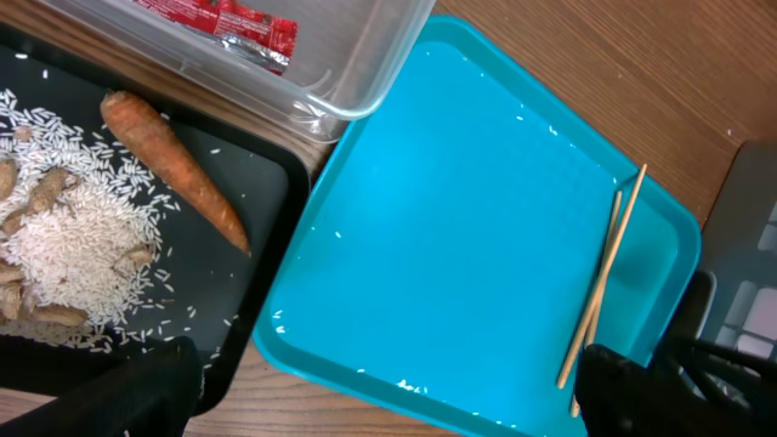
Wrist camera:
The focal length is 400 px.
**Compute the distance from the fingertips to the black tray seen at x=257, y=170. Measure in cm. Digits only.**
21.9

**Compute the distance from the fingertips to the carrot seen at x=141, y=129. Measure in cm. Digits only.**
22.1

